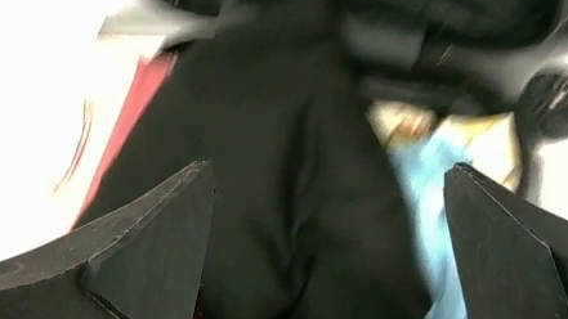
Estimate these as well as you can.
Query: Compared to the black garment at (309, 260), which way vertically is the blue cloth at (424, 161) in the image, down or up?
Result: Up
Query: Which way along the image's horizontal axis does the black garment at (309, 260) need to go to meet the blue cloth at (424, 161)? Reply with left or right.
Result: Right
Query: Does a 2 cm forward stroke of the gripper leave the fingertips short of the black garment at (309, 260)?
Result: Yes
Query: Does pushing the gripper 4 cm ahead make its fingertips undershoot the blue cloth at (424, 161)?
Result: Yes
